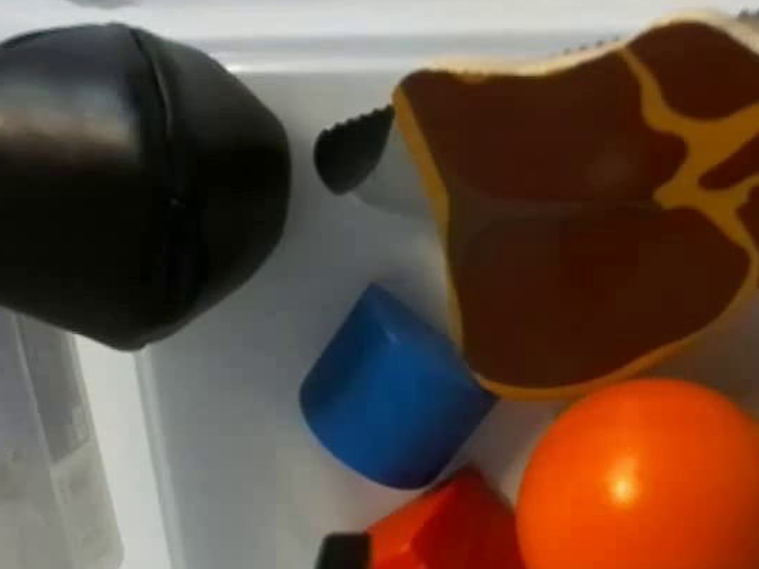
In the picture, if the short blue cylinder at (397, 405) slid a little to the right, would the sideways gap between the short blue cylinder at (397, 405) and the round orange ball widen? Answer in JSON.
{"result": "no"}

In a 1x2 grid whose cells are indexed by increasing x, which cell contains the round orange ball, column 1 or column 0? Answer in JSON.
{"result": "column 1"}

